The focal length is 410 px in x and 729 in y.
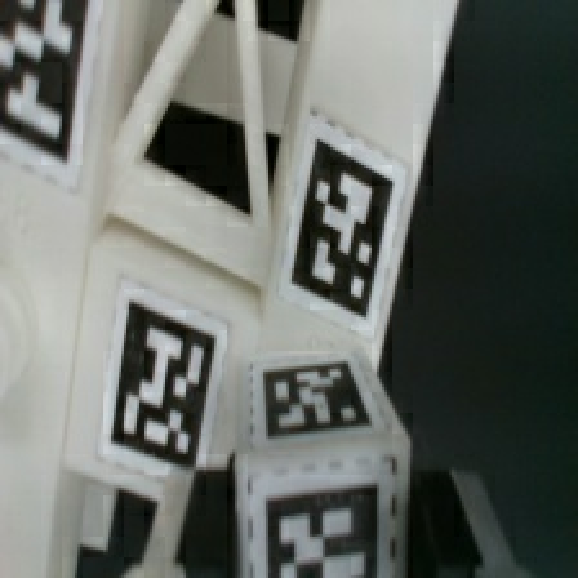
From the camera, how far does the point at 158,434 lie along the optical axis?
0.102 m

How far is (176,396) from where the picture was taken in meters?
0.102

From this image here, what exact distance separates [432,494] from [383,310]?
3.7 cm

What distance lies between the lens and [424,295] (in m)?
0.207

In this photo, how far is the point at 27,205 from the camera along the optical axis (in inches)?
3.60

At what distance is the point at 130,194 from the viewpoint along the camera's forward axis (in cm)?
10.2

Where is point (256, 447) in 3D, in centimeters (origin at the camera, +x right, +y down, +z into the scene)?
(-0.6, 1.5, 6.7)

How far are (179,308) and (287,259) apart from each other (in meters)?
0.027

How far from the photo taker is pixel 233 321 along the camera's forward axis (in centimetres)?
10.1

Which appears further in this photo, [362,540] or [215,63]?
[215,63]

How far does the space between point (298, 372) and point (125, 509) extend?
0.502ft

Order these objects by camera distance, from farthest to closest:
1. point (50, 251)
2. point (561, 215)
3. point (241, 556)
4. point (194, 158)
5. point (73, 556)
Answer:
point (561, 215) > point (194, 158) > point (73, 556) > point (50, 251) > point (241, 556)

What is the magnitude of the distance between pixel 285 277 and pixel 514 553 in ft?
0.680

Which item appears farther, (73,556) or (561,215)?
(561,215)

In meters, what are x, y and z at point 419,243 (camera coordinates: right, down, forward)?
(0.063, -0.011, 0.203)

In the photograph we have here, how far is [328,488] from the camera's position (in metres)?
0.067

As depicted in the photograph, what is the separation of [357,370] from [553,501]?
0.695 ft

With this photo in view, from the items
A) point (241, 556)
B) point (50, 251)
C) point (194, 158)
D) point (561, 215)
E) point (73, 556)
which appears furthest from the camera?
point (561, 215)

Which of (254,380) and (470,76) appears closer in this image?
(254,380)

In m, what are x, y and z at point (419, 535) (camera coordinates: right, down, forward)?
(0.022, 0.025, 0.071)

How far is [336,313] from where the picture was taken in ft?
0.342

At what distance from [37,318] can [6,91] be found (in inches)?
1.13

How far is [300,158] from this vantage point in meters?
0.099
